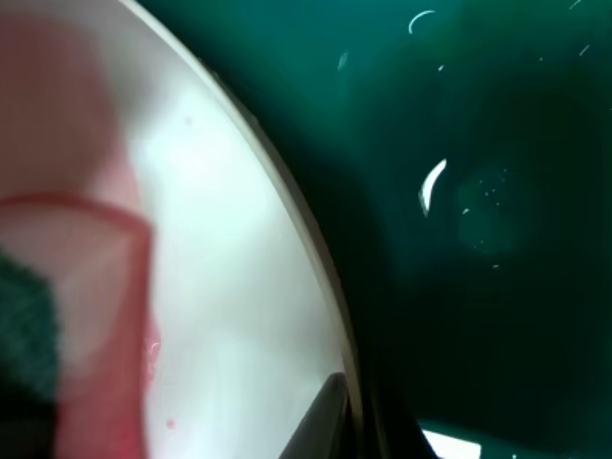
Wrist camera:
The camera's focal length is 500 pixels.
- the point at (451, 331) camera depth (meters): 0.091
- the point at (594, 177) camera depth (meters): 0.076
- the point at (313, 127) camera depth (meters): 0.095
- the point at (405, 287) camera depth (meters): 0.093
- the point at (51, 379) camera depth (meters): 0.111
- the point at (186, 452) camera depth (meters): 0.121
